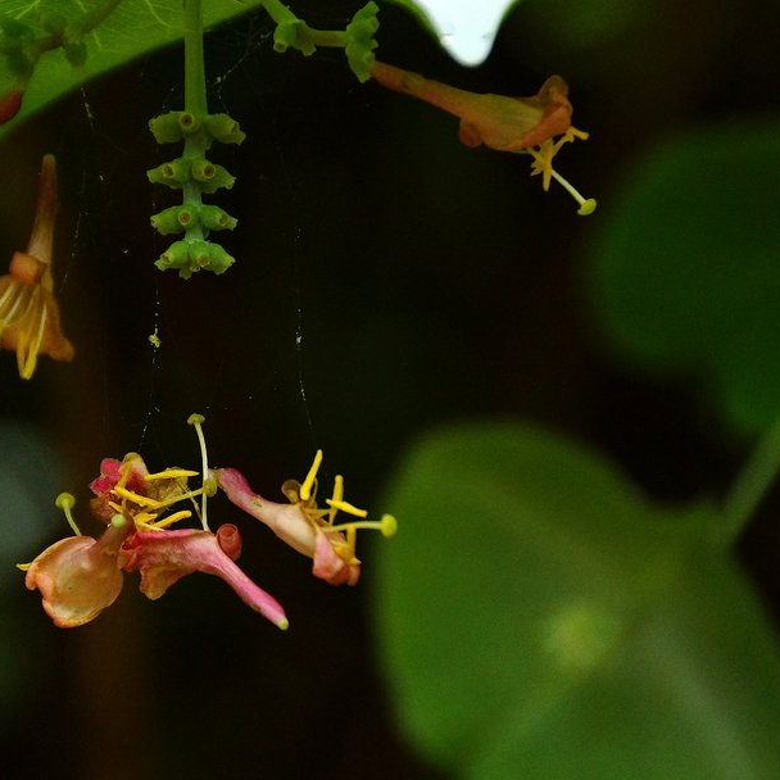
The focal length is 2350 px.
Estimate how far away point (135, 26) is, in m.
0.19
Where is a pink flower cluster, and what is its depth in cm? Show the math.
Pixel: (186, 548)
Endpoints: (23, 566), (393, 517)
Size in the image = sqrt((393 - 23)^2 + (566 - 517)^2) = 373 px
Real size: about 2.8 cm
Depth = focal length * real size / size in the image = 2350 * 2.8 / 373 = 17.6 cm
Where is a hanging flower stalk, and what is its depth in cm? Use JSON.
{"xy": [21, 296], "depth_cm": 18.4}
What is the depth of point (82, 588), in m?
0.17
